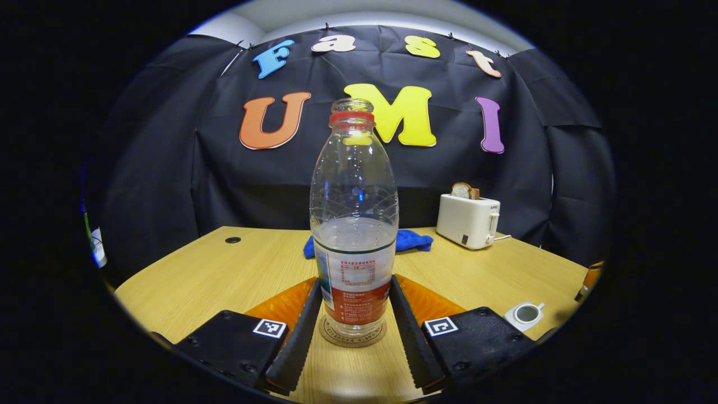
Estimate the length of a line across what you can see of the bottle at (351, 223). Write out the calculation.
Actual size ≈ 5.3 cm
Edge pixels: (309, 223), (398, 223)
Size in the image = 398 - 309 = 89 px
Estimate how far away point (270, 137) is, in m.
0.533
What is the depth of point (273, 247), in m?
0.420
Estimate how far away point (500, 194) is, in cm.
60.2
